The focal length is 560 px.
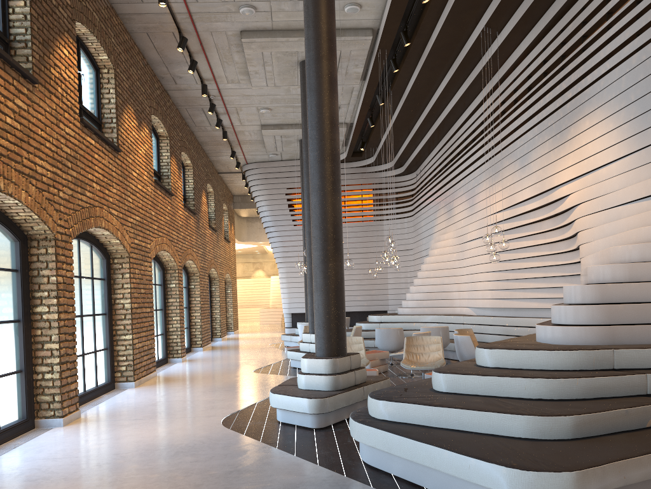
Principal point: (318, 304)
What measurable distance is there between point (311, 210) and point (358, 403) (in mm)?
2333

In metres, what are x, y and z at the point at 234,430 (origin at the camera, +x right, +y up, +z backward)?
(-0.91, -1.36, -6.10)

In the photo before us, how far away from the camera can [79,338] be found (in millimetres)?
8068

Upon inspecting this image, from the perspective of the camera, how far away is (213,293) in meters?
19.9

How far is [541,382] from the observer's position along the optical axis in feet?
14.1

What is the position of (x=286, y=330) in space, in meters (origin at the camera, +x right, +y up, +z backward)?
(-1.16, -0.91, -19.96)

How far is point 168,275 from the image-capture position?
1315cm

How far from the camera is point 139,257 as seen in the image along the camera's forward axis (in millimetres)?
9960

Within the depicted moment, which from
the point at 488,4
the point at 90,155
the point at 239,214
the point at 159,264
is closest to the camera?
the point at 90,155

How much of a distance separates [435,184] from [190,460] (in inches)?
466

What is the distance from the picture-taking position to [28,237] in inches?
257

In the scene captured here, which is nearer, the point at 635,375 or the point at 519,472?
the point at 519,472

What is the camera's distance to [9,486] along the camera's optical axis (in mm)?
4418

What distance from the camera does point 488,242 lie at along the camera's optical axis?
355 inches

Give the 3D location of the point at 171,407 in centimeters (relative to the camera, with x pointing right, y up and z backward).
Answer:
(-199, -137, -754)

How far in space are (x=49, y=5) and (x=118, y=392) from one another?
18.0ft

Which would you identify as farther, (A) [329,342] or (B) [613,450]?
(A) [329,342]

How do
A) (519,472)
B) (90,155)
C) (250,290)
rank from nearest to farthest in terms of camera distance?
(519,472) → (90,155) → (250,290)

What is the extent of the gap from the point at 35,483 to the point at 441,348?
18.8 ft

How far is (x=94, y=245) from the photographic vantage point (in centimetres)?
867

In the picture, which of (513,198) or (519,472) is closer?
(519,472)

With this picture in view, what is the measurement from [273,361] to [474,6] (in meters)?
7.86

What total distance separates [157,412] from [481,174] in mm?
7775
